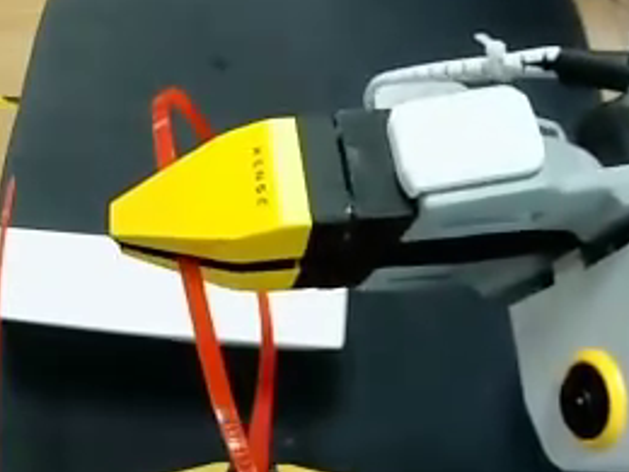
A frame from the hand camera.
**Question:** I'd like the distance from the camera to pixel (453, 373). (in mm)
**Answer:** 458

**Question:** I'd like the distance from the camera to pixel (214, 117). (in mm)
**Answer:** 470

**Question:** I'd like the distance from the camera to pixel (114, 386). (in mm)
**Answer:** 397

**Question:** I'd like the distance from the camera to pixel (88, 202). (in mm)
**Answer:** 427

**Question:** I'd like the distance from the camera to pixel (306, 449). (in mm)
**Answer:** 417

